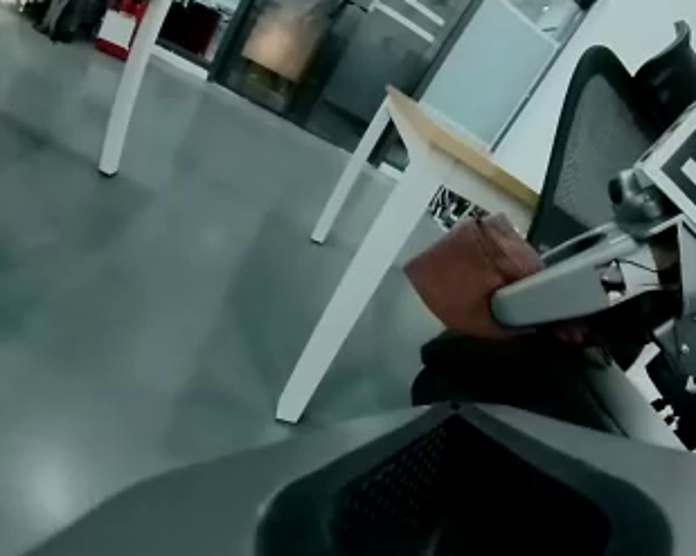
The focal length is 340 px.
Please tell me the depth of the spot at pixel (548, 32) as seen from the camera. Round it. 2.2 m, roughly.
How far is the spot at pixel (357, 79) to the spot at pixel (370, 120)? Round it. It comes to 0.4 m.
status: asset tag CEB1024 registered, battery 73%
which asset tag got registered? The registered asset tag is CEB1024.
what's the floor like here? It's a smooth, slightly shiny grey floor.
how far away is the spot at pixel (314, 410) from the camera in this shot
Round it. I'd say 0.9 m.
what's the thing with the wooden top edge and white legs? a table
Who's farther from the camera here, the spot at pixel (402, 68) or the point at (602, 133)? That's the spot at pixel (402, 68).
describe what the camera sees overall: A tilted view of an indoor space, with white-legged furniture on the left and in the middle and a black mesh-backed seat on the right. A reddish-brown object is held at the end of a light grey arm-like part. Part of a grey and black device fills the bottom edge, and there are glass panels in the background.
